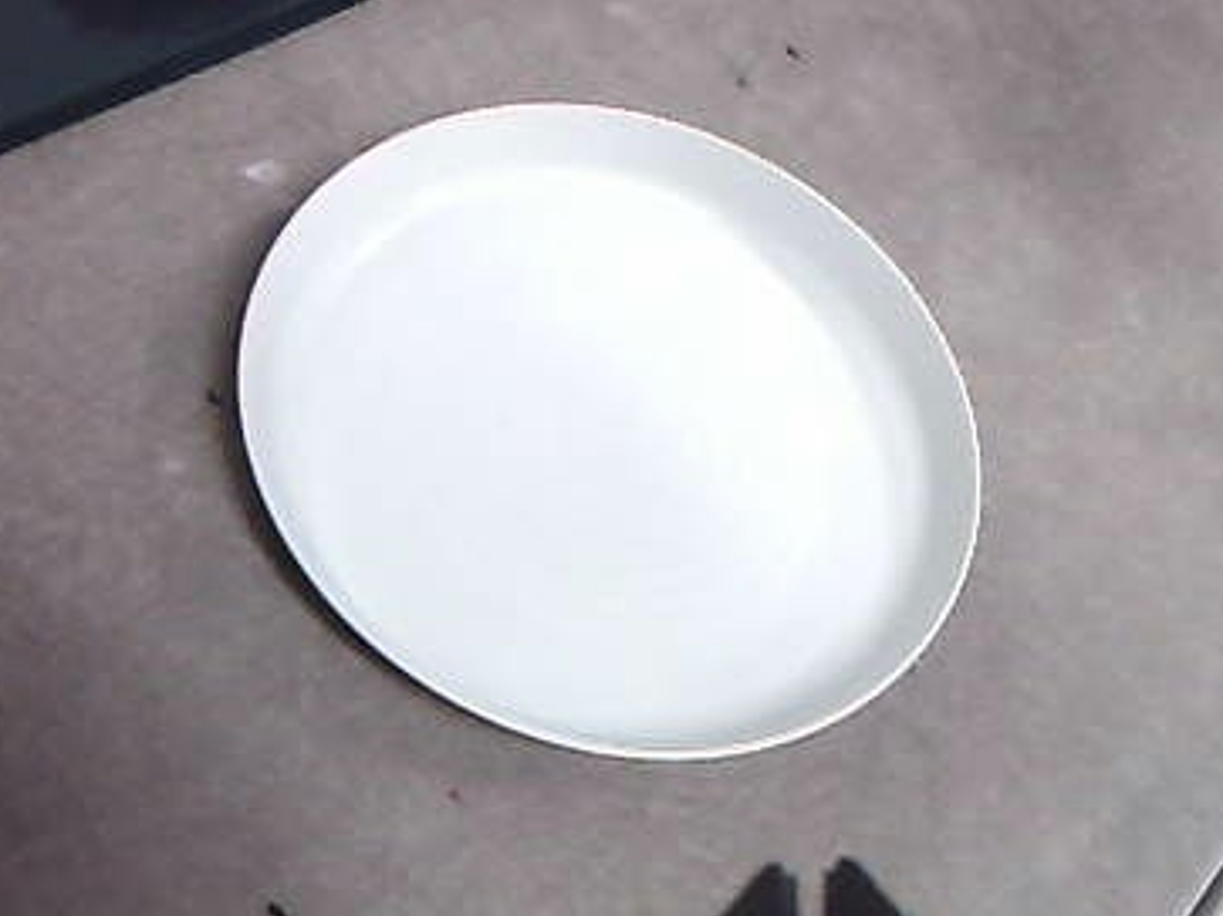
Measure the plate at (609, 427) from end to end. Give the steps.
True size ≈ 18.7 cm
Edges: (267, 260), (950, 602)
Apparent size = √((950 − 267)² + (602 − 260)²) = 764 px
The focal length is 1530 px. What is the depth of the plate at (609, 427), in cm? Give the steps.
Depth = focal length × true size ÷ apparent size = 1530 × 18.7 ÷ 764 = 37.4 cm
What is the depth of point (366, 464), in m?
0.364
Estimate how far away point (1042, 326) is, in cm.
47.0
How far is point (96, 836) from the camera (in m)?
0.310
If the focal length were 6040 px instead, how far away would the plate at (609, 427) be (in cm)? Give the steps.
Depth = focal length × true size ÷ apparent size = 6040 × 18.7 ÷ 764 = 147.8 cm
